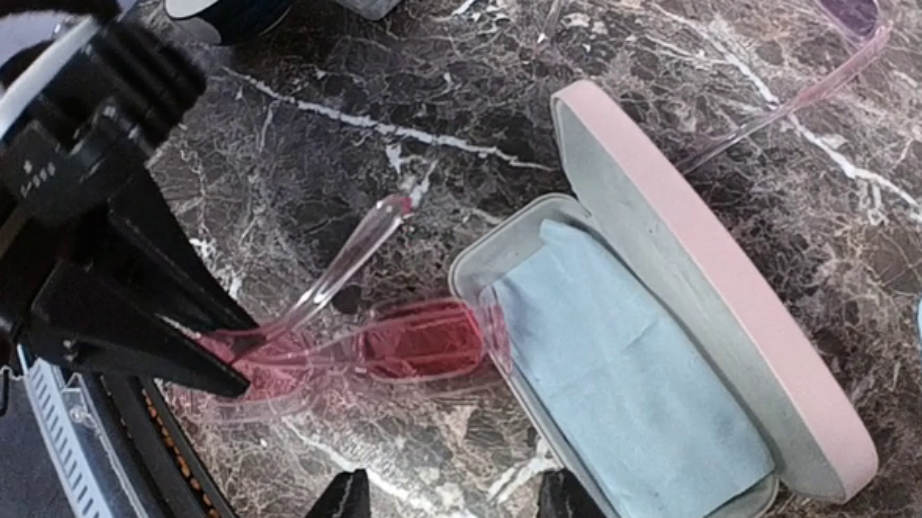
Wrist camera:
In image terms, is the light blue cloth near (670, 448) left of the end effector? No
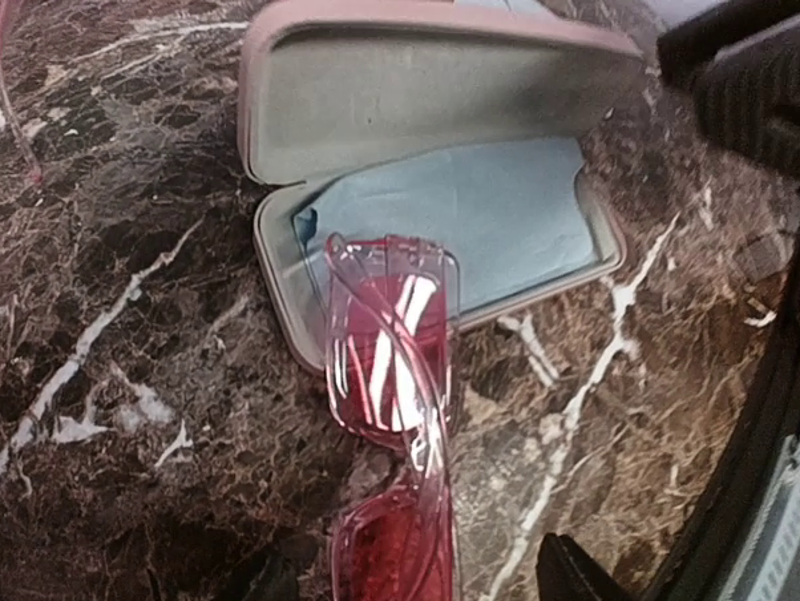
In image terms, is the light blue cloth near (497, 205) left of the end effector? No
